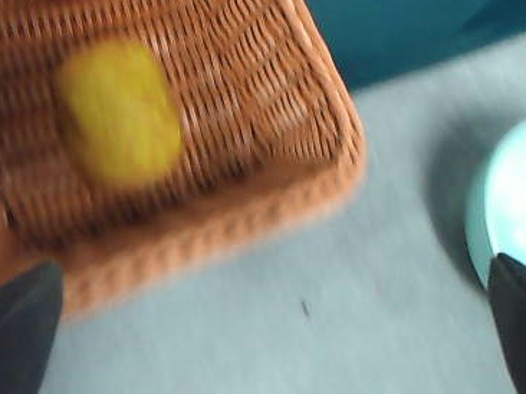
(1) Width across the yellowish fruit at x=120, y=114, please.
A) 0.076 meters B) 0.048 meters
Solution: B
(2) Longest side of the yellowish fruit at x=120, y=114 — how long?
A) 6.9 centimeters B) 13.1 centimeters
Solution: A
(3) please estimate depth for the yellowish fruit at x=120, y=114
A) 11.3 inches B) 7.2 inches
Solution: A
